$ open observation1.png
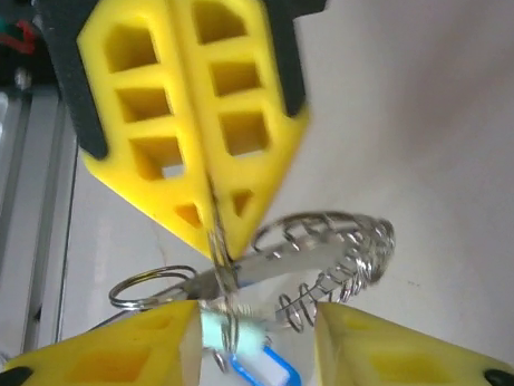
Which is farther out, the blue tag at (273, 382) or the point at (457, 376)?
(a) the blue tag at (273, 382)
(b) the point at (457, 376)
(a) the blue tag at (273, 382)
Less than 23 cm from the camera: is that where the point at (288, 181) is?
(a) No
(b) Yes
(a) No
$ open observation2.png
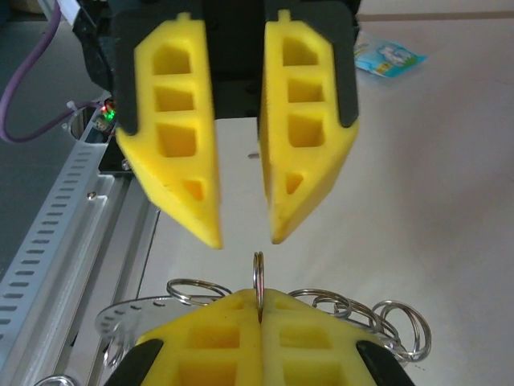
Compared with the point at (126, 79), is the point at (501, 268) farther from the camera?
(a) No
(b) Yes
(b) Yes
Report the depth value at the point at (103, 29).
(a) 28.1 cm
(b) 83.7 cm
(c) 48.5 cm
(a) 28.1 cm
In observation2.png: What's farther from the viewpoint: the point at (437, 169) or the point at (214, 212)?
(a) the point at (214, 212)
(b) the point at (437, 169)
(b) the point at (437, 169)
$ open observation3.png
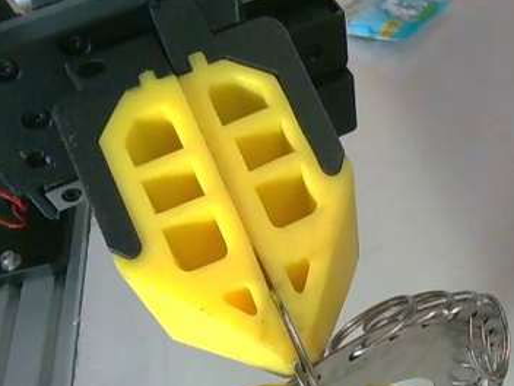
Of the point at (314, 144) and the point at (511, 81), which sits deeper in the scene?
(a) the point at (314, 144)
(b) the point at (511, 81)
(b) the point at (511, 81)
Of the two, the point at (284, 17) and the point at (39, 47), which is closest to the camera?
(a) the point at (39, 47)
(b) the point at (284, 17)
(a) the point at (39, 47)
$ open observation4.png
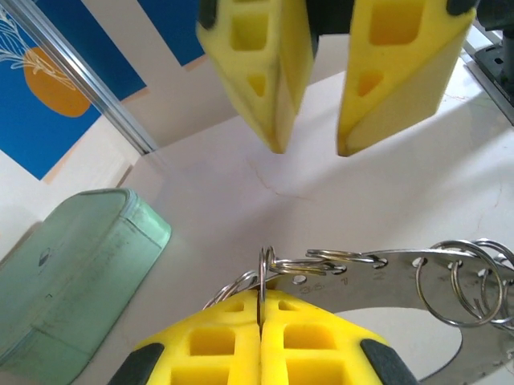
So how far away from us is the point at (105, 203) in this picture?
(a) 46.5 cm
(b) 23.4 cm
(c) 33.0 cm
(a) 46.5 cm
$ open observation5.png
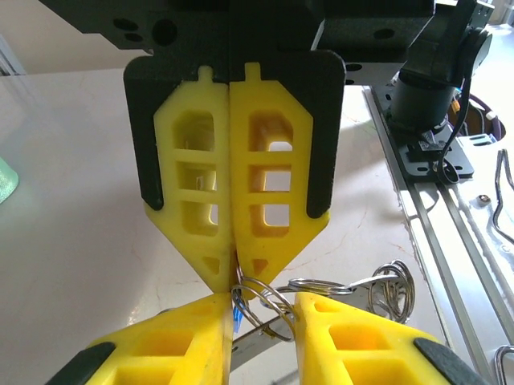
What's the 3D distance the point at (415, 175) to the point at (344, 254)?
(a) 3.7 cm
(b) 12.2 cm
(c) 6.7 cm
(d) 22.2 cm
(b) 12.2 cm
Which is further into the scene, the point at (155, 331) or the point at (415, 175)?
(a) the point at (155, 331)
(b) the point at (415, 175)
(b) the point at (415, 175)
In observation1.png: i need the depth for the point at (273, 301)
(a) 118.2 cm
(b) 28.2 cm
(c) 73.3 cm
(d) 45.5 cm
(b) 28.2 cm
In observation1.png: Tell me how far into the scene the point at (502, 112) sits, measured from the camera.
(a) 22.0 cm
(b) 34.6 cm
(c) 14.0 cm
(b) 34.6 cm
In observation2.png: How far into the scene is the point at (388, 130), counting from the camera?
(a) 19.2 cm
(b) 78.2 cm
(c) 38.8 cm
(c) 38.8 cm
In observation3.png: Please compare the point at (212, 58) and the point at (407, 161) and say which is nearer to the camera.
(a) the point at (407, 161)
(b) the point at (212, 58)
(b) the point at (212, 58)
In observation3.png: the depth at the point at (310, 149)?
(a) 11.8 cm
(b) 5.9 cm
(a) 11.8 cm
